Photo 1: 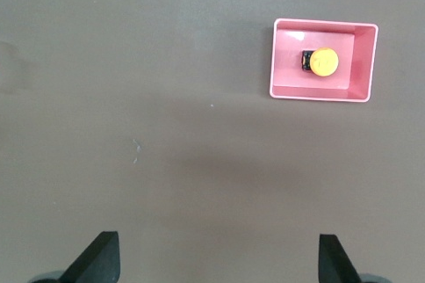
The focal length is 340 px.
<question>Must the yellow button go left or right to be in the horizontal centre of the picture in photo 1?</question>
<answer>Left</answer>
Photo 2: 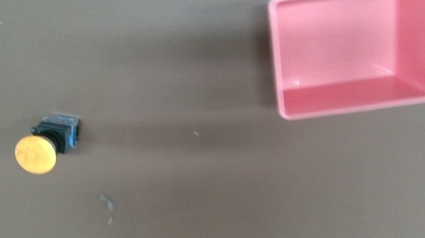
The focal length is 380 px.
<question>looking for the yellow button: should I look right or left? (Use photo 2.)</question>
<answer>Left</answer>
